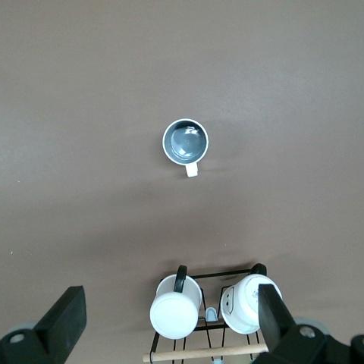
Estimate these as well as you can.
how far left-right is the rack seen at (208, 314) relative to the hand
46 millimeters to the right
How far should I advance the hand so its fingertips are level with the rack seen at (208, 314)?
341 millimeters
